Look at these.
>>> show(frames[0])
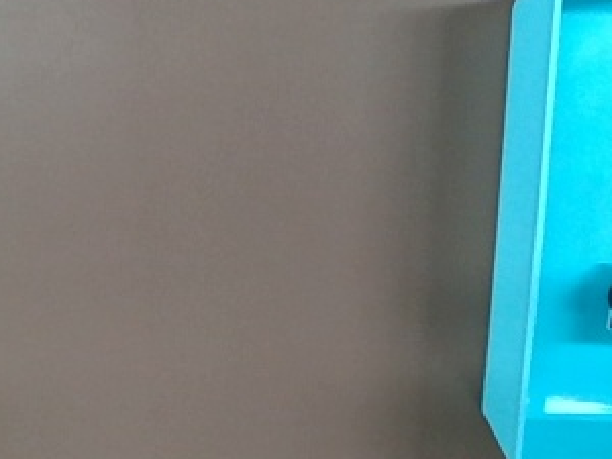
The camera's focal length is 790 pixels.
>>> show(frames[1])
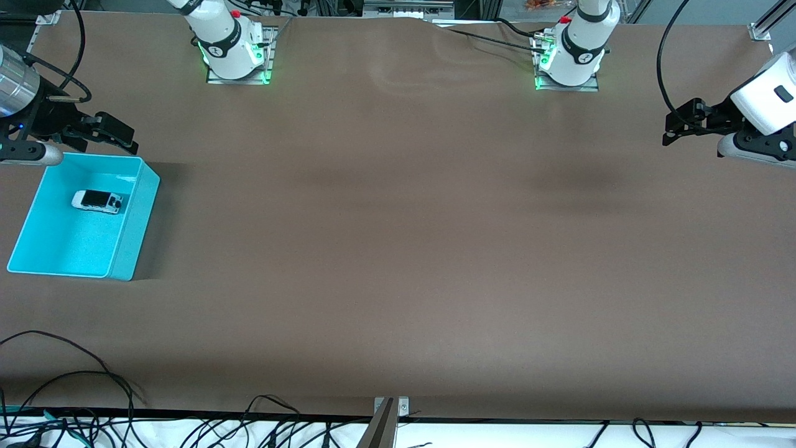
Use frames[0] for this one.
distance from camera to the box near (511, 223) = 538 mm
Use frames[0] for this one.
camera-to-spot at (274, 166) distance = 553 mm
